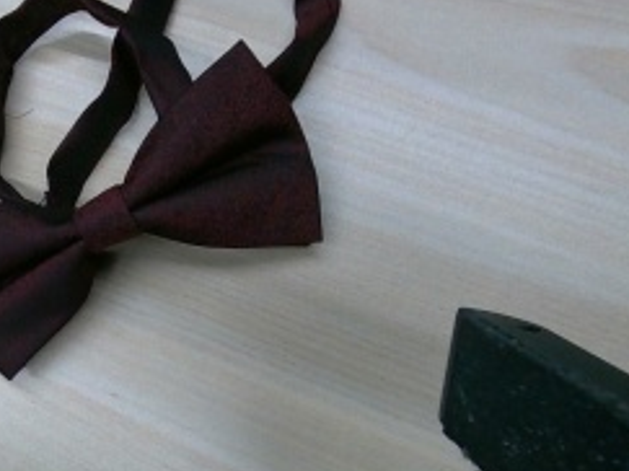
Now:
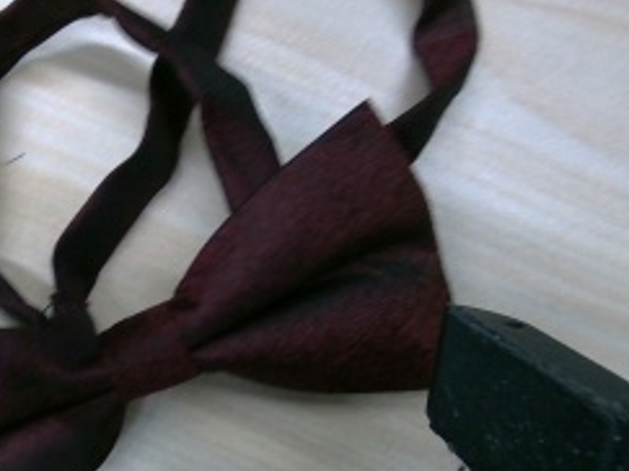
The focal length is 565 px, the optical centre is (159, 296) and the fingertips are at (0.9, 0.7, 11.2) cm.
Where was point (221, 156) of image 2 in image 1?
[155, 90]
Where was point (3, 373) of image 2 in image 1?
[1, 237]
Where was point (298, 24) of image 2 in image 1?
[219, 7]
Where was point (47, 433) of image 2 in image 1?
[37, 277]
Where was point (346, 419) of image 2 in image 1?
[255, 277]
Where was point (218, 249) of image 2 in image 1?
[147, 143]
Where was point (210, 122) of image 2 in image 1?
[146, 69]
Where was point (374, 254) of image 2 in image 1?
[259, 149]
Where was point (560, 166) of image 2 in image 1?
[401, 89]
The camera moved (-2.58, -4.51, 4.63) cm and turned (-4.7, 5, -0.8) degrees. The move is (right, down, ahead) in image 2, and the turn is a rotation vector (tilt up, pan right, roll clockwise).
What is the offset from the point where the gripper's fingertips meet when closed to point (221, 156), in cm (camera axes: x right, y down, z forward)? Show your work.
In image 1: (155, 90)
Lens distortion: small
Corrected for the turn = (155, 90) rotated by (4.7, -5, 0.8) degrees = (108, 34)
Parallax in y = 34 - 156 = -122 px
Pixels from centre = 34 - 296 = -262 px
Depth = (focal length * move down - pixels from centre * move ahead) / parallax = (565 * (-4.51) - (-262) * 4.63) / (-122) = (-2548.15 - (-1213.06)) / (-122) = -1335.09 / (-122) = 10.9 cm
Right of the camera = (x - centre x) * depth / focal length = (221 - 159) * 10.9 / 565 = 1.2 cm
Down from the camera = (y - centre y) * depth / focal length = (156 - 296) * 10.9 / 565 = -2.7 cm
Offset = (right, down, depth) - fingertips = (1.2, -2.7, 10.9) - (0.9, 0.7, 11.2) = (0.3, -3.4, -0.3) cm
Between the fingers? no
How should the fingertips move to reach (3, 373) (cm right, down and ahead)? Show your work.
In image 1: (1, 237)
Lens distortion: small
Corrected for the turn = (1, 237) rotated by (4.7, -5, 0.8) degrees = (-55, 185)
Parallax in y = 185 - 373 = -188 px
Pixels from centre = 185 - 296 = -111 px
Depth = (focal length * move down - pixels from centre * move ahead) / parallax = (565 * (-4.51) - (-111) * 4.63) / (-188) = (-2548.15 - (-513.93)) / (-188) = -2034.22 / (-188) = 10.8 cm
Right of the camera = (x - centre x) * depth / focal length = (3 - 159) * 10.8 / 565 = -3.0 cm
Down from the camera = (y - centre y) * depth / focal length = (373 - 296) * 10.8 / 565 = 1.5 cm
Offset = (right, down, depth) - fingertips = (-3.0, 1.5, 10.8) - (0.9, 0.7, 11.2) = (-3.9, 0.8, -0.4) cm
Between the fingers? maybe
